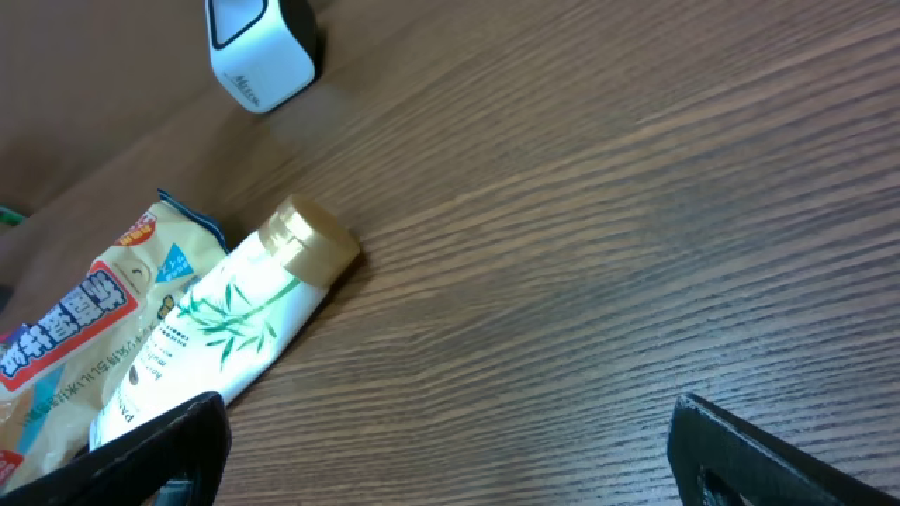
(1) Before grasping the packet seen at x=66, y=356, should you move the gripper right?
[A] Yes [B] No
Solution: B
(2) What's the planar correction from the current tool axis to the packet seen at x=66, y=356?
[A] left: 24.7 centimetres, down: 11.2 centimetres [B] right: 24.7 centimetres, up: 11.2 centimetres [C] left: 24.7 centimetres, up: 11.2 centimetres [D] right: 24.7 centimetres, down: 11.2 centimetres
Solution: A
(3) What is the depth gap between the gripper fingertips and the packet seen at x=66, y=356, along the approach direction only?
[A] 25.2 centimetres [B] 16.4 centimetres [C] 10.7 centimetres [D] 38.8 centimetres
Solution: B
